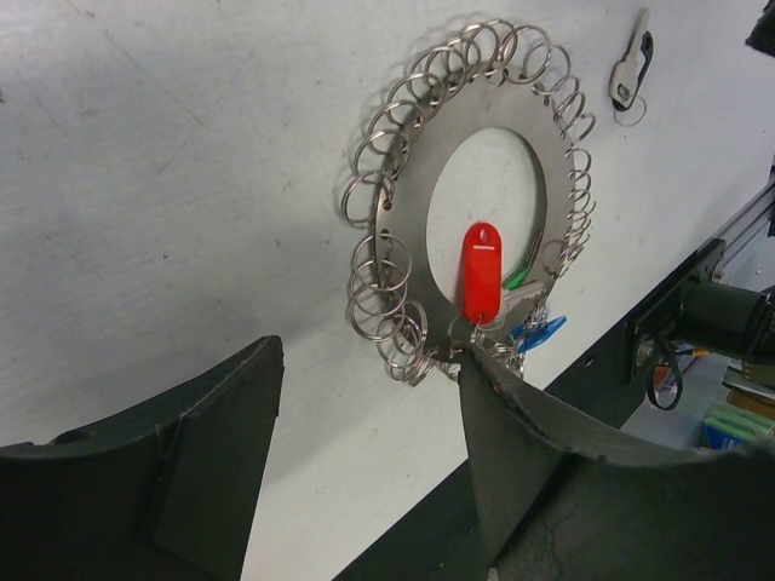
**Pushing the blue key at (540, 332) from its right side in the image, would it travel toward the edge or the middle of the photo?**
the middle

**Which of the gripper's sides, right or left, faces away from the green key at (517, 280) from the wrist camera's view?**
left

